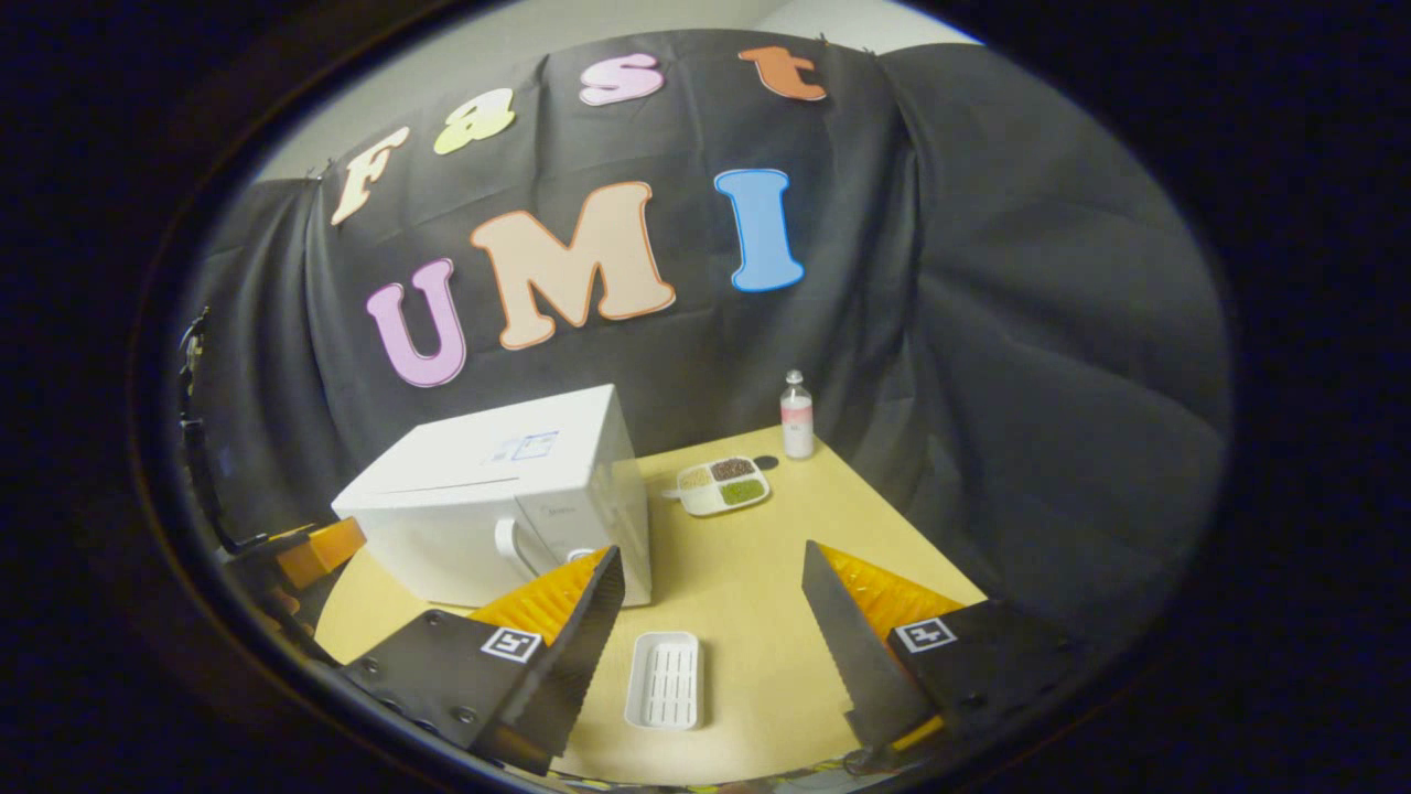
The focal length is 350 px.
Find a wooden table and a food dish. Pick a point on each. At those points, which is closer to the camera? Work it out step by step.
Wooden table: at (751, 572), depth ≈ 41.6 cm
Food dish: at (723, 484), depth ≈ 60.2 cm
Compare the depths: 41.6 < 60.2
Closer to the camera: wooden table
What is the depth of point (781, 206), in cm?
58.7
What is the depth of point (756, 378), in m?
0.74
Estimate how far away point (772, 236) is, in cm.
61.4
